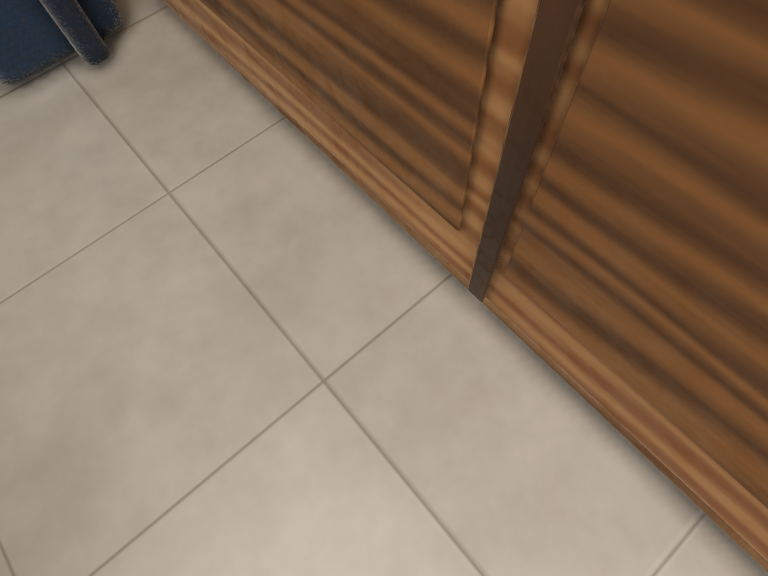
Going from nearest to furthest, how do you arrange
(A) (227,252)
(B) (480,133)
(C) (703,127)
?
(C) (703,127)
(B) (480,133)
(A) (227,252)

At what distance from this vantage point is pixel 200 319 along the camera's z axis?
0.83 metres

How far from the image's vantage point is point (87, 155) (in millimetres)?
1003

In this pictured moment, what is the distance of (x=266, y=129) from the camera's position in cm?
100.7

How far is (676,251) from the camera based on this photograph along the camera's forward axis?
1.172 feet

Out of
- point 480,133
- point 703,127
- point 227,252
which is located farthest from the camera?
point 227,252

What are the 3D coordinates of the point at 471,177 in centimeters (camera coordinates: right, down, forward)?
(9.6, -12.1, 52.8)

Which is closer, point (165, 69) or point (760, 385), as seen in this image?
point (760, 385)

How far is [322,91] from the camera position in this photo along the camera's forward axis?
67.9 centimetres

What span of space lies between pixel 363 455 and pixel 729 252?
55.3 centimetres

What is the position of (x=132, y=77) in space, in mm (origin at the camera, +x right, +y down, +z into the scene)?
(-568, -476, 1094)

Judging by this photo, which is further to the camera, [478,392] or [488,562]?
[478,392]

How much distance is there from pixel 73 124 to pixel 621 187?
3.679 feet

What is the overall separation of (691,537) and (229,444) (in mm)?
668

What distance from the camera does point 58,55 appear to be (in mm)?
1095

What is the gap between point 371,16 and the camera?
0.47 meters

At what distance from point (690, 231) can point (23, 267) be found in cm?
104.4

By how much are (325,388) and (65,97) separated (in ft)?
2.96

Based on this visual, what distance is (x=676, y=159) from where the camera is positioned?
1.013ft

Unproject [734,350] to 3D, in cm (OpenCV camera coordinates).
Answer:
(27.1, 4.8, 37.4)

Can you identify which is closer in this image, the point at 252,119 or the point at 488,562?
the point at 488,562

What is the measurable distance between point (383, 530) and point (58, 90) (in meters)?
1.15

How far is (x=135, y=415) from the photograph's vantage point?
76.9 cm
